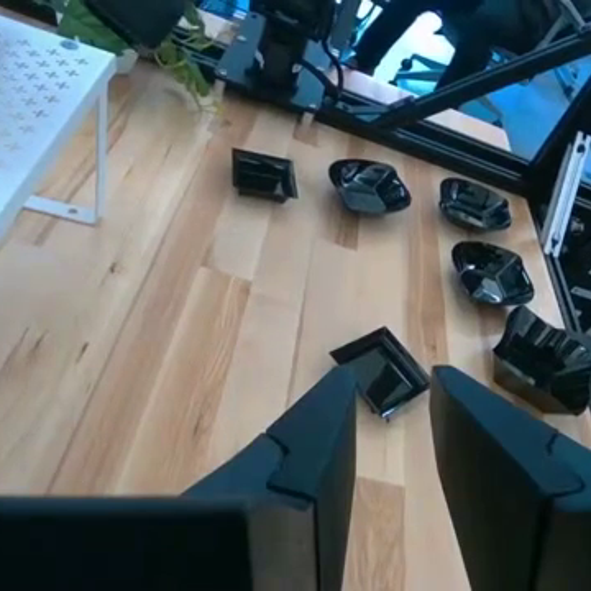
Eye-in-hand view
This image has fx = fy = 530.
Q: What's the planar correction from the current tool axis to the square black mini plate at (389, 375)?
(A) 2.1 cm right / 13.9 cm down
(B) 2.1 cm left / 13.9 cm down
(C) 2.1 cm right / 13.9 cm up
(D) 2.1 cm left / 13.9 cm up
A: A
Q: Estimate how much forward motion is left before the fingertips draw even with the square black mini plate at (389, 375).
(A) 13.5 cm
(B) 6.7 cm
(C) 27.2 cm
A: C
